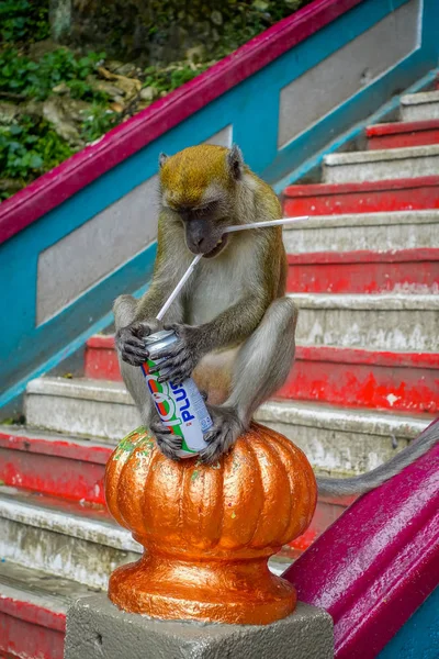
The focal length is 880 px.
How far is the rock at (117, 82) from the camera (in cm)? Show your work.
Endpoints: (97, 72), (141, 88)
Actual size ~ 36.4 cm
Size in the image = sqrt((141 - 97)**2 + (88 - 72)**2) = 47 px
Depth = focal length * actual size / size in the image = 880 * 36.4 / 47 = 681.5 cm
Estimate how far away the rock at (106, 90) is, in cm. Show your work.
Endpoints: (92, 87), (123, 93)
Actual size ~ 23.5 cm
Size in the image = sqrt((123 - 92)**2 + (93 - 87)**2) = 32 px
Depth = focal length * actual size / size in the image = 880 * 23.5 / 32 = 646.2 cm
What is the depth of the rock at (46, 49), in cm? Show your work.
Endpoints: (28, 55), (60, 44)
Actual size ~ 29.0 cm
Size in the image = sqrt((60 - 28)**2 + (55 - 44)**2) = 34 px
Depth = focal length * actual size / size in the image = 880 * 29.0 / 34 = 750.6 cm
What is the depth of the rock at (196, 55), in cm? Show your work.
Endpoints: (196, 45), (196, 64)
Actual size ~ 15.6 cm
Size in the image = 64 - 45 = 19 px
Depth = focal length * actual size / size in the image = 880 * 15.6 / 19 = 722.5 cm
